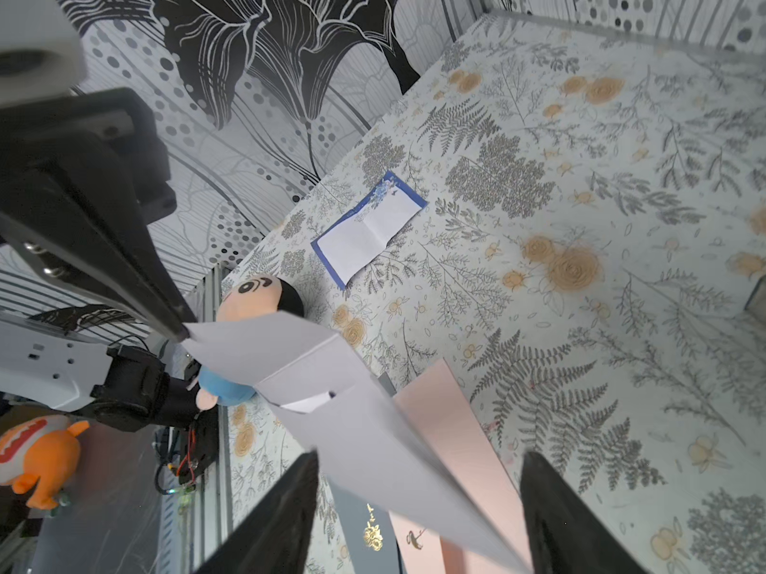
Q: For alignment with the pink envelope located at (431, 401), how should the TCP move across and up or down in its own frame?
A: right by 1.0 centimetres / down by 14.9 centimetres
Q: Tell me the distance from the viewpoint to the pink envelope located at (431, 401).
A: 31.9 centimetres
